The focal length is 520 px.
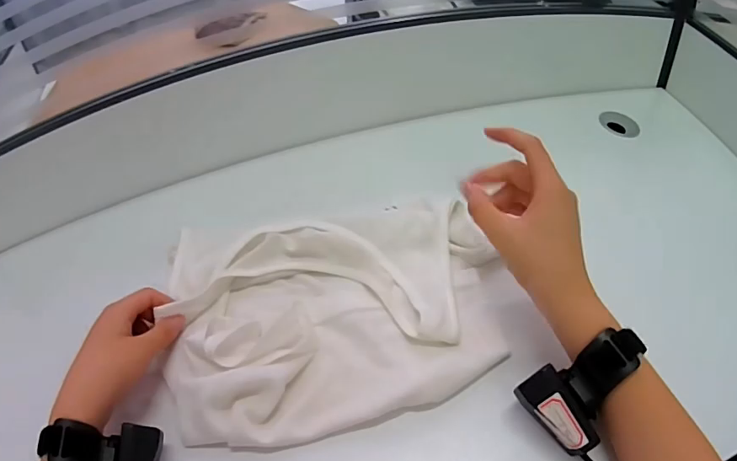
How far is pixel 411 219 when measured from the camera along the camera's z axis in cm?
49.5

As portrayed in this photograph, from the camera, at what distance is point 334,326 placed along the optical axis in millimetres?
428

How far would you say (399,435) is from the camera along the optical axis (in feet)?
1.190

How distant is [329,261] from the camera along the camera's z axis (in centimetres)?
46.5

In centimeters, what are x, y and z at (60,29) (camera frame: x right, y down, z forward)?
(-29.1, -21.7, 42.0)

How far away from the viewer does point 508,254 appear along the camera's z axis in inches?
14.75

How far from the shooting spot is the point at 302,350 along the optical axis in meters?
0.403

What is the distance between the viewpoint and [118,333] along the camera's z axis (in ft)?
1.188

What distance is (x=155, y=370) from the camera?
1.330ft

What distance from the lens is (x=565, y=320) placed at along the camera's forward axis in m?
0.346
